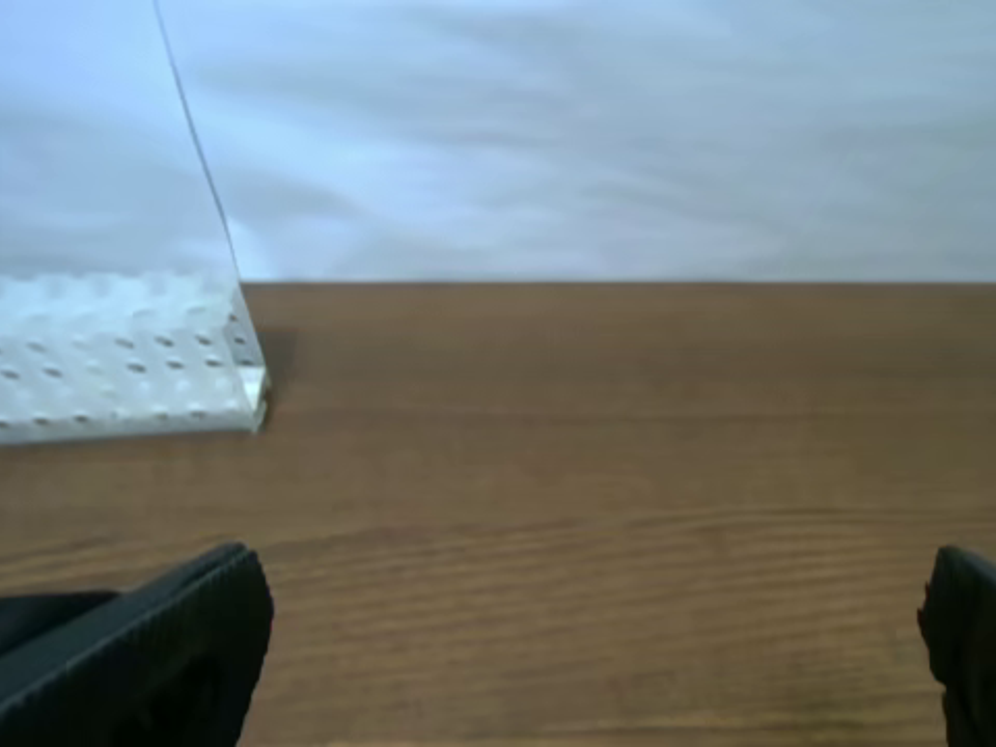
To line the gripper up with the rack seen at (88, 364), it needs to move thirty centimetres to the left.
The rack seen at (88, 364) appears at a camera distance of forty centimetres.
